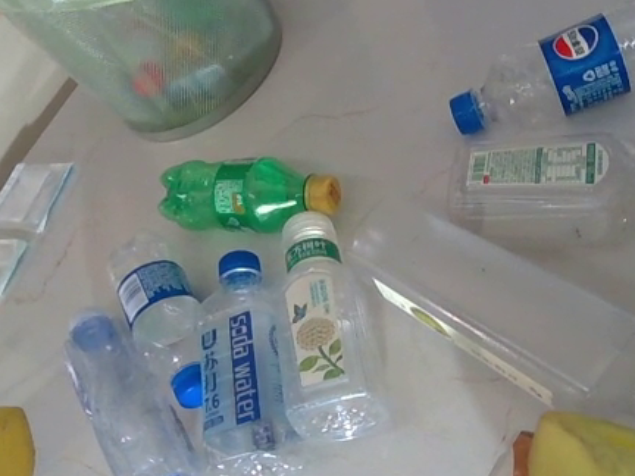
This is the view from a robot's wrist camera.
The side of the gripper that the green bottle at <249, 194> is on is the left.
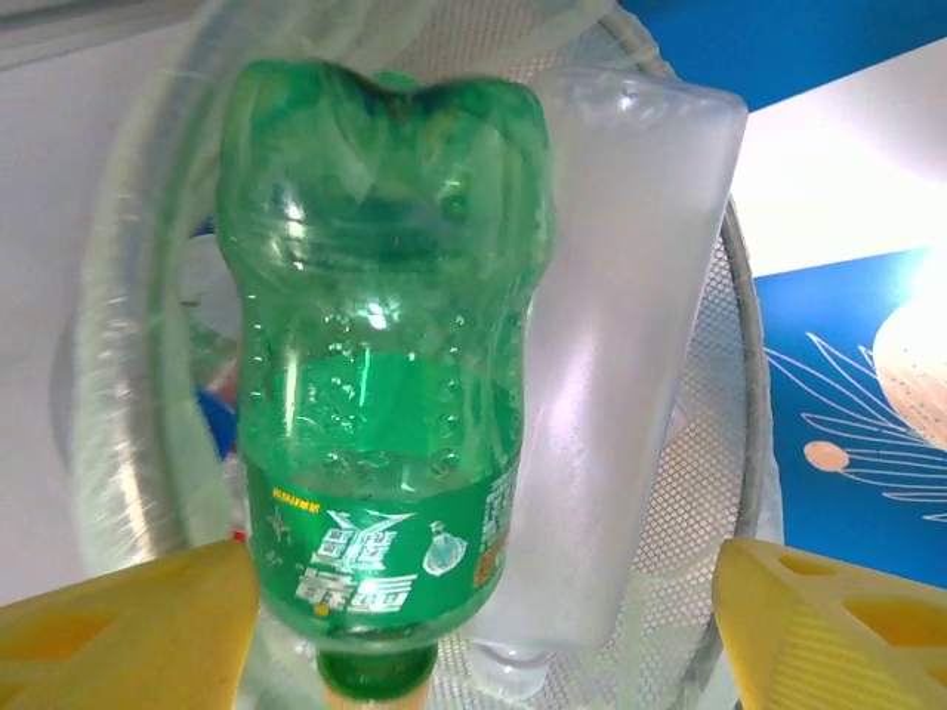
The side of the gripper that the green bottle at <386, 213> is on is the left.
